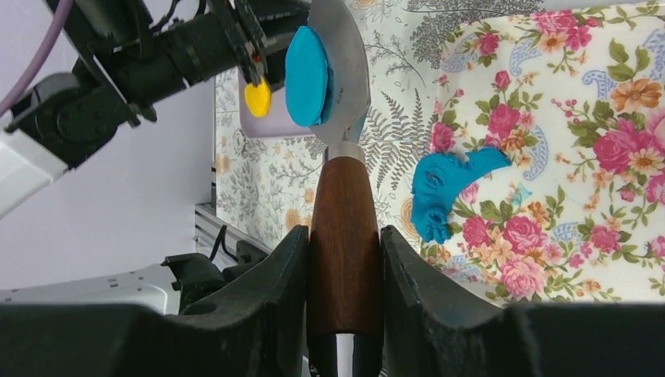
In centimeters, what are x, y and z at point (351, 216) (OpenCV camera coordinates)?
(0.7, 1.0, 13.8)

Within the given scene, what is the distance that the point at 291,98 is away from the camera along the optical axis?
25.6 cm

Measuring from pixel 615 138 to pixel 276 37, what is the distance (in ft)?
0.918

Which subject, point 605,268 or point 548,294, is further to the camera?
point 548,294

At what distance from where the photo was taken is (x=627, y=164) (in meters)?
0.236

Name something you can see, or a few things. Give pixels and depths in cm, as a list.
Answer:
- dumpling wrapper (307, 75): 23.3 cm
- metal-bladed spatula (344, 189): 14.9 cm

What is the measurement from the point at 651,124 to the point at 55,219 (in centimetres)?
79.9

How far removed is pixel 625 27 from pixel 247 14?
0.283 m

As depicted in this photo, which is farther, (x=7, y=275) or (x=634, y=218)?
(x=7, y=275)

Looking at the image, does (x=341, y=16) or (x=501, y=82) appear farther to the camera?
(x=501, y=82)

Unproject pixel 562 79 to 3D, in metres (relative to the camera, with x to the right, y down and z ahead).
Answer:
(0.156, -0.074, 0.262)

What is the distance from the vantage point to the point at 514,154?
29.3cm

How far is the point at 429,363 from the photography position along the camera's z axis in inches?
2.12

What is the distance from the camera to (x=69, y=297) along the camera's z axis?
1.385 feet

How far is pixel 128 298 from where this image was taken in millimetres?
456

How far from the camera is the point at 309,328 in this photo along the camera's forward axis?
11.2 cm

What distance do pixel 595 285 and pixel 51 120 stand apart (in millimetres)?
430

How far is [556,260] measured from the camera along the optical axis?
10.83 inches
